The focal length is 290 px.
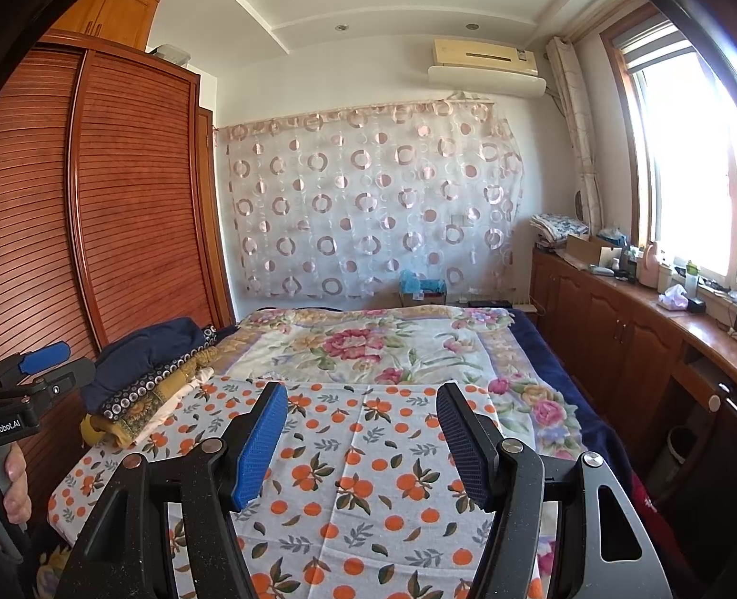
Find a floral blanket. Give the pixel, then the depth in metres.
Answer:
(378, 345), 1.176 metres

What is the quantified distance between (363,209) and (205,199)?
3.740ft

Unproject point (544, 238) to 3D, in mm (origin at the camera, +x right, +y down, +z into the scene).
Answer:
(1287, -460, 1857)

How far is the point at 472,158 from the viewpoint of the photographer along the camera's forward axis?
6.162ft

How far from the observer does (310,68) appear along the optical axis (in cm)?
176.1

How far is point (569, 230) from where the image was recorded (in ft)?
5.322

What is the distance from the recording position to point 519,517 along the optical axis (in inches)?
1.85

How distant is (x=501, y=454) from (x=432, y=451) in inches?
12.55

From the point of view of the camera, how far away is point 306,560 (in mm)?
200

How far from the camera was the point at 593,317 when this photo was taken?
1.288 metres

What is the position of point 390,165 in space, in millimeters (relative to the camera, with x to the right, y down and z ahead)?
(161, -959, 1958)

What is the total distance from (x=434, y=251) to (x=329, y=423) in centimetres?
186.9

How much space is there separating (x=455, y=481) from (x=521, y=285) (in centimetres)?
214.1

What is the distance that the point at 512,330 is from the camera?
122.1cm

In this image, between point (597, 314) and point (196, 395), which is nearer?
point (196, 395)

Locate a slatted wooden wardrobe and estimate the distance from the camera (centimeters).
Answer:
[135, 202], 79.1 centimeters

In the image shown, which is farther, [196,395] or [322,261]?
[322,261]

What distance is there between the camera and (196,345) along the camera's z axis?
452mm

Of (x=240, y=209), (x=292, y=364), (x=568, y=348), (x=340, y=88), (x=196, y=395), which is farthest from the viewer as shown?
(x=240, y=209)
